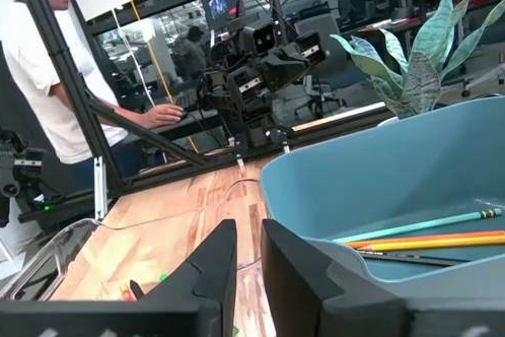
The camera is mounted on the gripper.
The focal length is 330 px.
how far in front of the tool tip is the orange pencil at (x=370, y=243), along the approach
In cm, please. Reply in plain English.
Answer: That'd be 22.2 centimetres.
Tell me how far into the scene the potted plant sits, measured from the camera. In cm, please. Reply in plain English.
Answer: 43.5 centimetres, roughly.
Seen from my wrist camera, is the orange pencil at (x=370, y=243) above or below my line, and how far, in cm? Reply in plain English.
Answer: That's 14.3 centimetres down, gripper frame.
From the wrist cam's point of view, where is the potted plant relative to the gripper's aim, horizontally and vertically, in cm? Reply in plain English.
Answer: Move 24.0 centimetres to the right and 1.1 centimetres up to align with the potted plant.
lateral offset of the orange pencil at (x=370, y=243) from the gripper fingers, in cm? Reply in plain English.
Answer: From here, 15.7 centimetres to the right.
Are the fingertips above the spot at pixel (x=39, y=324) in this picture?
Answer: Yes.
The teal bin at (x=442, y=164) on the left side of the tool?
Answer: No.
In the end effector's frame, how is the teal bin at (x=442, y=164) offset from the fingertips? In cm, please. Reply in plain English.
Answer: Measured from the fingertips in the gripper's own frame, the teal bin at (x=442, y=164) lies 24.2 centimetres to the right, 6.2 centimetres down and 25.8 centimetres forward.
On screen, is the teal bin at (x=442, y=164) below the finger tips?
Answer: No.
